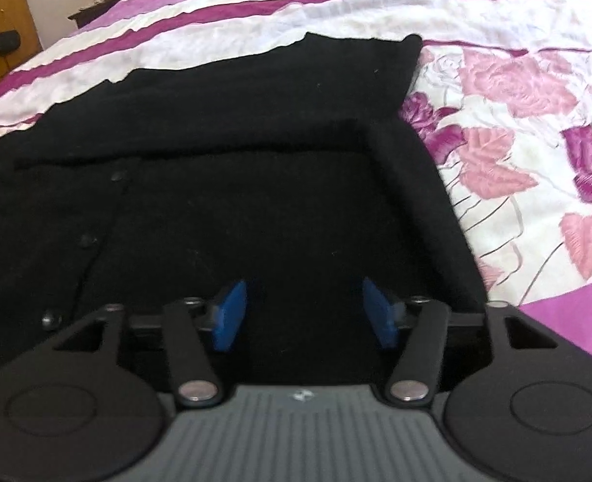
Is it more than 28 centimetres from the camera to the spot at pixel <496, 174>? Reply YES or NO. NO.
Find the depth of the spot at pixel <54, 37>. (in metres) 1.89 metres.
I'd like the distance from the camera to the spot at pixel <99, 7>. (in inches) 58 inches.
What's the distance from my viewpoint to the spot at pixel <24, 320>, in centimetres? 16 centimetres.
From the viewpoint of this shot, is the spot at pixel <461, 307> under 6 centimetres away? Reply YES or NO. NO.
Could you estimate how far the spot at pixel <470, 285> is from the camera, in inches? 5 inches.
